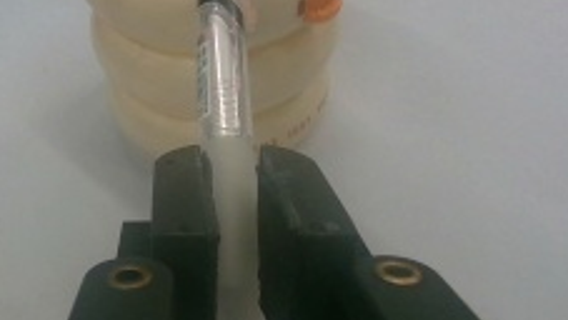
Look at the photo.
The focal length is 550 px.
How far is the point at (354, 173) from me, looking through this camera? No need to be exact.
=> The depth is 25 centimetres.
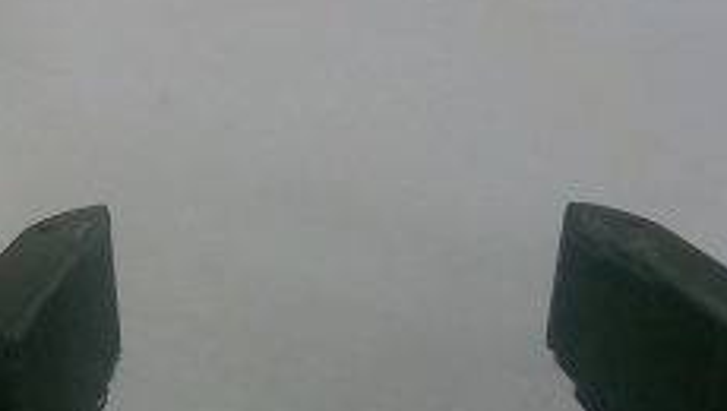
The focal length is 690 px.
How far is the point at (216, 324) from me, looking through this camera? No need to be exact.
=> The depth is 16 centimetres.
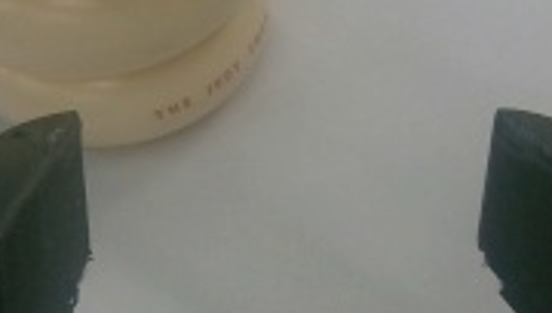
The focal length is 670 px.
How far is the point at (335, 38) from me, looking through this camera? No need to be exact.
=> The depth is 24 centimetres.
